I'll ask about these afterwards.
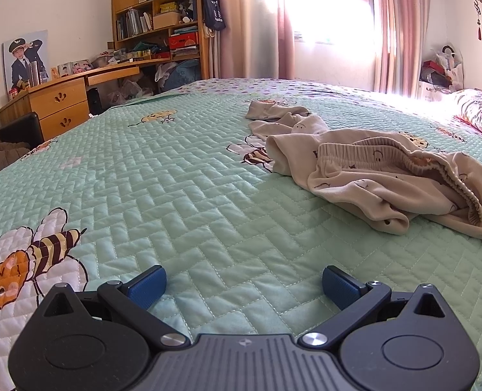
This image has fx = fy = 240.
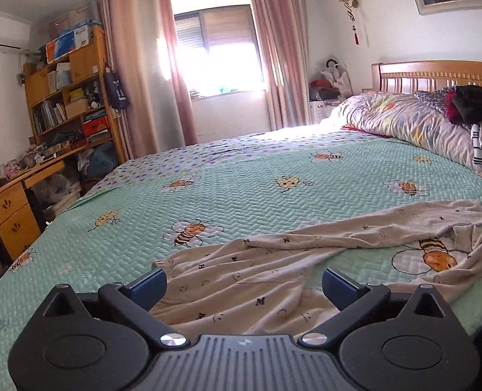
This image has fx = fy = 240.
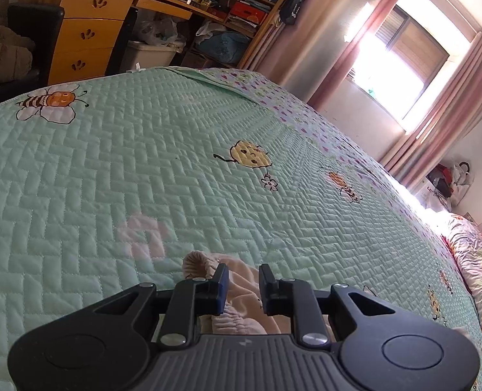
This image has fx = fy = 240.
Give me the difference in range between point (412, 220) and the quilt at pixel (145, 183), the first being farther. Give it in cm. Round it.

59 centimeters

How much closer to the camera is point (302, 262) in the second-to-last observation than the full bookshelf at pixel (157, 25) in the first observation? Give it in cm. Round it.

134 centimeters

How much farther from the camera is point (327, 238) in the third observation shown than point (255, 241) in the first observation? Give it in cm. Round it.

19 centimeters

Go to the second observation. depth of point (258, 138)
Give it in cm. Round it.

150 centimeters

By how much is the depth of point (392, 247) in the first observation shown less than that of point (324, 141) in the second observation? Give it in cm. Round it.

108 centimeters

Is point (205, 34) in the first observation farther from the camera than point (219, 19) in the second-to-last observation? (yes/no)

No

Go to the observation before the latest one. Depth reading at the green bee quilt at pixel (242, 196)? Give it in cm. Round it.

65 centimeters

